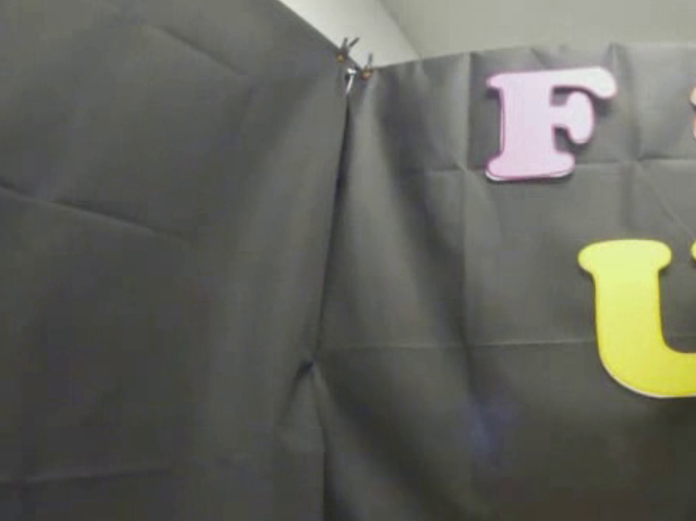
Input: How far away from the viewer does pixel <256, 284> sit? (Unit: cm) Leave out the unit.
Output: 93.6
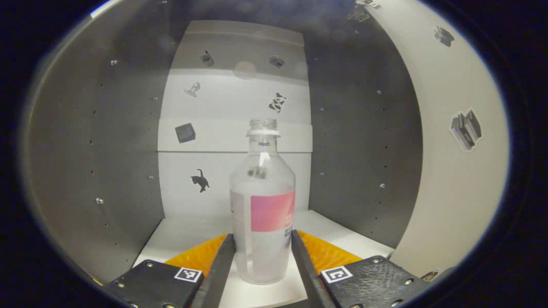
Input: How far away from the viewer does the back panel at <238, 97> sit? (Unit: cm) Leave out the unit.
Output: 35.6
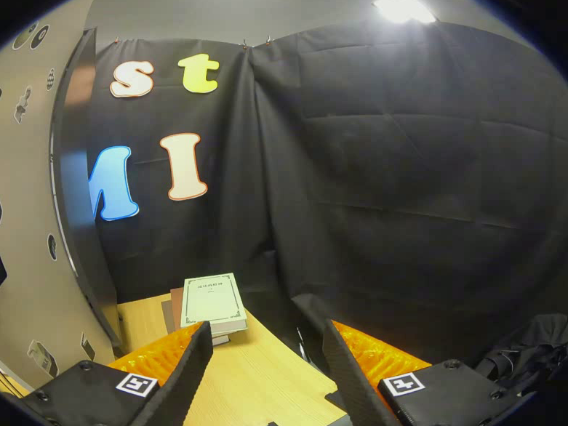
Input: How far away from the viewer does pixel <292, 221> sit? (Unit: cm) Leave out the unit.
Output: 79.1
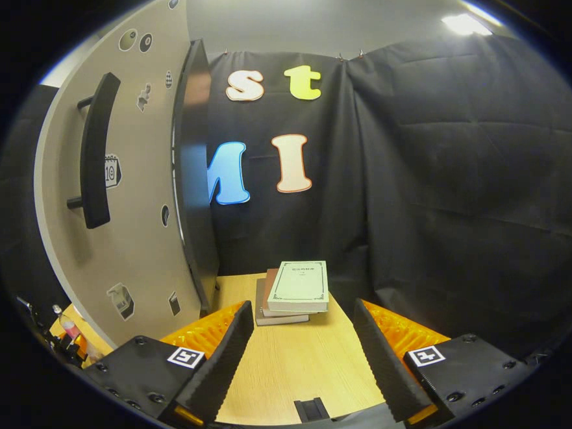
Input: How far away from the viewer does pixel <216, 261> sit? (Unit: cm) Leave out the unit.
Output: 69.3
